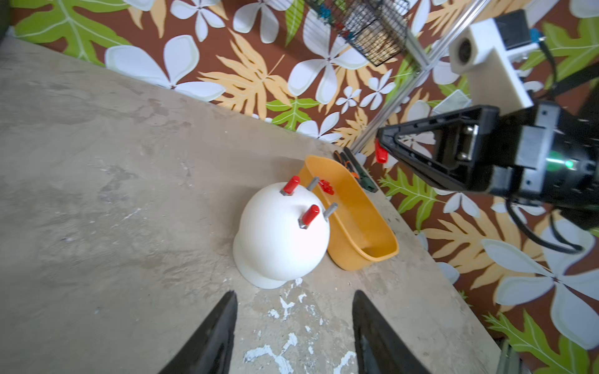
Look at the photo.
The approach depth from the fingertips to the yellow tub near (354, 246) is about 19.8 centimetres.
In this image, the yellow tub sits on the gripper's right.
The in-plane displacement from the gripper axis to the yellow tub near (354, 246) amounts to 9.2 centimetres to the right and 14.9 centimetres down.
